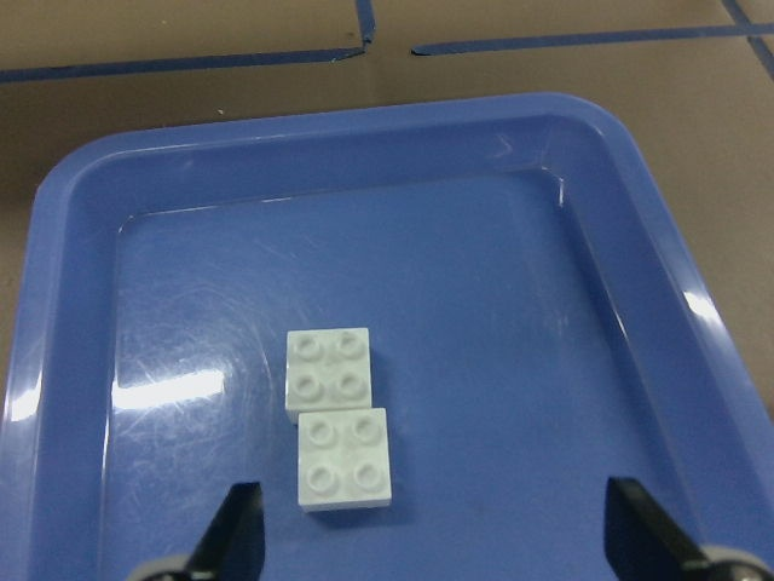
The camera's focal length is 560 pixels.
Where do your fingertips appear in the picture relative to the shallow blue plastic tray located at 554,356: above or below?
The fingertips appear below the shallow blue plastic tray located at 554,356 in the picture.
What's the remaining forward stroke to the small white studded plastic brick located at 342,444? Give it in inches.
1.6 inches.
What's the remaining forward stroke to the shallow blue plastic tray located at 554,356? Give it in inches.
3.3 inches.
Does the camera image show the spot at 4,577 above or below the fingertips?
In the camera image, the spot at 4,577 is below the fingertips.
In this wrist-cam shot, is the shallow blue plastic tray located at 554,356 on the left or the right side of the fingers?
From what I can see, right.
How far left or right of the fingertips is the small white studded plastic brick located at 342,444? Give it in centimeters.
2.9 centimeters left, approximately.
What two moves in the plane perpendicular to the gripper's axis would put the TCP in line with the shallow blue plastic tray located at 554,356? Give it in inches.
Shift 2.3 inches right and 0.8 inches up.
